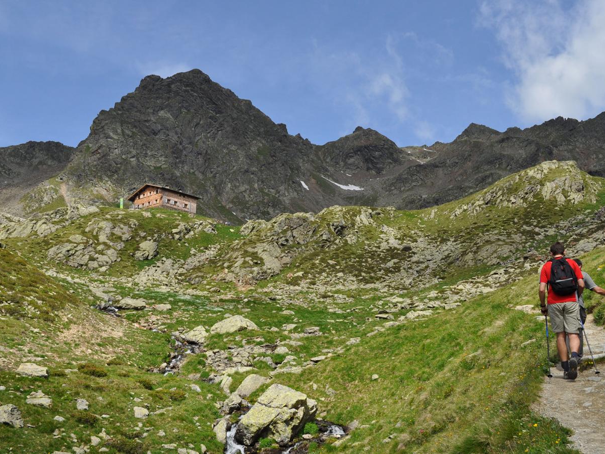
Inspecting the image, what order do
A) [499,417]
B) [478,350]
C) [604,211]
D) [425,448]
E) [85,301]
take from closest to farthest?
[499,417] → [425,448] → [478,350] → [85,301] → [604,211]

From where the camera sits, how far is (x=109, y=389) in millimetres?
20917

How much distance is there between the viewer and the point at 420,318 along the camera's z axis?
31.9m

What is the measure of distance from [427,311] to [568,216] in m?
55.2

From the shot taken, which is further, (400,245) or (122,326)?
(400,245)

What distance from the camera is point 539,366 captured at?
13085 mm

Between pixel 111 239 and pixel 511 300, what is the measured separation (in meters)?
76.4

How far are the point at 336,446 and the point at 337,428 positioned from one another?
2.10m

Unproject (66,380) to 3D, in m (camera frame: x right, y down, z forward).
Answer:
(-13.24, 8.60, 20.37)

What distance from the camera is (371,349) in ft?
88.3

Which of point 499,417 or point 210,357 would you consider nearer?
point 499,417

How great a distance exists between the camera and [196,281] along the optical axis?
6661 centimetres

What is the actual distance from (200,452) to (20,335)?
16.1 meters

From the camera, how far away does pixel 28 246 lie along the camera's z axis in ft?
233

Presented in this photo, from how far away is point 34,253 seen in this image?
6760 centimetres

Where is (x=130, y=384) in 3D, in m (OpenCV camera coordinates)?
(-10.68, 9.75, 22.56)

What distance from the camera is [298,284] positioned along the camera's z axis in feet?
207

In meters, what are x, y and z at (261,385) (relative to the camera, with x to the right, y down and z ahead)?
(-2.75, 10.69, 24.71)

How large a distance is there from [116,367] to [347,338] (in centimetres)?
1859

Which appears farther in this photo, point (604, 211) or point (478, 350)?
point (604, 211)

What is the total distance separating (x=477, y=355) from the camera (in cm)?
1758

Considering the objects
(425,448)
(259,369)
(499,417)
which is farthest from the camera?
(259,369)

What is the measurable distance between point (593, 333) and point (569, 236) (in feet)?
179
